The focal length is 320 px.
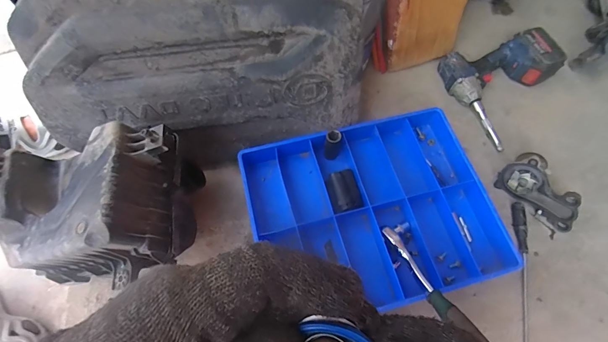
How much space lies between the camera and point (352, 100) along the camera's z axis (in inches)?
25.08

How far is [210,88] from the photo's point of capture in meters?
0.56

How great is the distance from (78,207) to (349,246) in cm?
45.9

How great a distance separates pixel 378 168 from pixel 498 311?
34.0cm

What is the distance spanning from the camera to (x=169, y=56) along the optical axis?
526 millimetres

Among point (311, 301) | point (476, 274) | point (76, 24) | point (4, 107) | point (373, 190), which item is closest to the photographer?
point (311, 301)

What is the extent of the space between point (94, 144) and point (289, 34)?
34.6cm

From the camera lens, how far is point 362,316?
16.0cm

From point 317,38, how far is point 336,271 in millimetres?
485

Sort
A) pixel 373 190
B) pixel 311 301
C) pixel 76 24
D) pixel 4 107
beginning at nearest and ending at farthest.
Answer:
pixel 311 301
pixel 76 24
pixel 373 190
pixel 4 107

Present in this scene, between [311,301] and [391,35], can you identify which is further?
[391,35]

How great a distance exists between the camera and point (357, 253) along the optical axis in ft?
2.08

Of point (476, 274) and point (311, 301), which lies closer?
point (311, 301)

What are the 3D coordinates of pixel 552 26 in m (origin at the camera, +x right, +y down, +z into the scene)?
(0.678, -0.394, 0.880)

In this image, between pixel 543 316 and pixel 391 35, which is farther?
pixel 391 35

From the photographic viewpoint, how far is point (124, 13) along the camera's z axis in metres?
0.49

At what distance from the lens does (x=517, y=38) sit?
772mm

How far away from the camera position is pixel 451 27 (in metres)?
0.75

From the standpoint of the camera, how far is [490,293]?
0.59 metres

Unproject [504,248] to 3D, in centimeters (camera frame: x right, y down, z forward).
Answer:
(36.1, 13.9, 57.9)

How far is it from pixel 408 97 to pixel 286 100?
32.8 centimetres

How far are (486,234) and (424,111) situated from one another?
0.897 feet

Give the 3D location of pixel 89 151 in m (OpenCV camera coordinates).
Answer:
(-0.312, -0.029, 0.470)
